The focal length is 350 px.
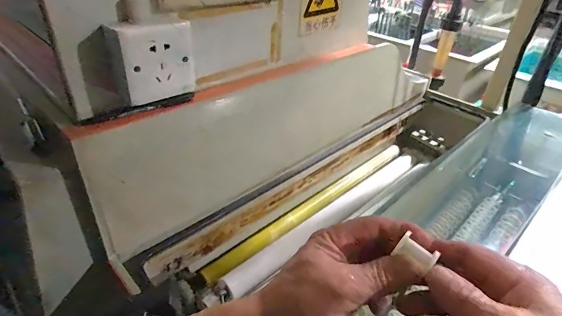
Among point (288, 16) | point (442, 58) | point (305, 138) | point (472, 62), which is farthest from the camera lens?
point (472, 62)

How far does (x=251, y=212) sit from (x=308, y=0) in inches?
15.58

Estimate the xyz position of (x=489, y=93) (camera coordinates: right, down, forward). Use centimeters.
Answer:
(57.7, -17.7, 96.0)

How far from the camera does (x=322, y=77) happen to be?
2.219ft

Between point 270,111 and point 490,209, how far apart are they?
638 millimetres

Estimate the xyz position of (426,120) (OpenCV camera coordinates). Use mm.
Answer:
(464, -121, 1115)

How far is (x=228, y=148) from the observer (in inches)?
22.39

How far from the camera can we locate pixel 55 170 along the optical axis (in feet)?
1.320

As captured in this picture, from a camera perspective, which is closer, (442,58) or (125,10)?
(125,10)

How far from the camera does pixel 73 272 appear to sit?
1.599 ft

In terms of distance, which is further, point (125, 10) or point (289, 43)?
point (289, 43)

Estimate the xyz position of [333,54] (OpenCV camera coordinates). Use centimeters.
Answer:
(10.5, -20.5, 69.3)

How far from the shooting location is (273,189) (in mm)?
686

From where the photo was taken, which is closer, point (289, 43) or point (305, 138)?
point (289, 43)

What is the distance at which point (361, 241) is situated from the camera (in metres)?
0.284

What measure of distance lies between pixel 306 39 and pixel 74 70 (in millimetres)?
377

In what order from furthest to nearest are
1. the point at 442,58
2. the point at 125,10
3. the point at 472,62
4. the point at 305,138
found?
the point at 472,62, the point at 442,58, the point at 305,138, the point at 125,10

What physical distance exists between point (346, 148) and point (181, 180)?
434 millimetres

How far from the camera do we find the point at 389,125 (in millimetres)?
940

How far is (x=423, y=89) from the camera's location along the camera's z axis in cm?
105.7

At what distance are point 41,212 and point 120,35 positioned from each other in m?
0.232

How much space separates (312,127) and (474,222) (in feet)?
1.511

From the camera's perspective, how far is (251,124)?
0.581 meters
